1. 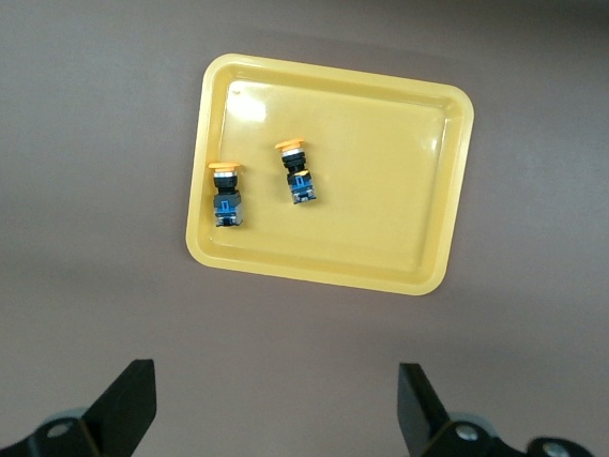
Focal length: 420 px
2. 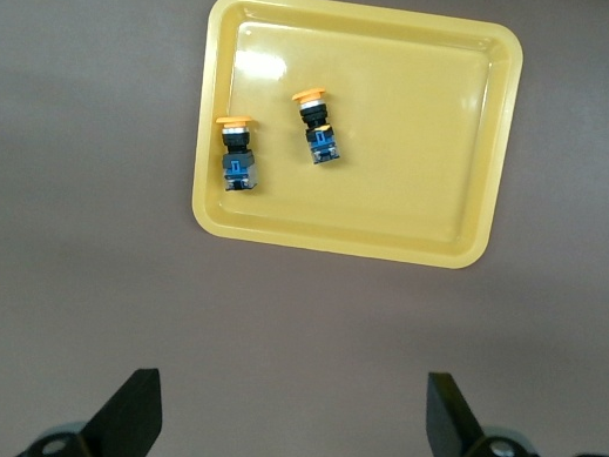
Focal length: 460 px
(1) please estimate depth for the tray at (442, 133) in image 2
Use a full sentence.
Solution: The camera sees the tray at (442, 133) in image 2 at a depth of 50.6 cm.
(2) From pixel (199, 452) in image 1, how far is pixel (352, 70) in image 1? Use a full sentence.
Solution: The vector from pixel (199, 452) in image 1 to pixel (352, 70) in image 1 has a length of 56.8 cm.
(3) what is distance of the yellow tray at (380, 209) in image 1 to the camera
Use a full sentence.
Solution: In camera coordinates, the yellow tray at (380, 209) in image 1 has a depth of 54.6 cm.
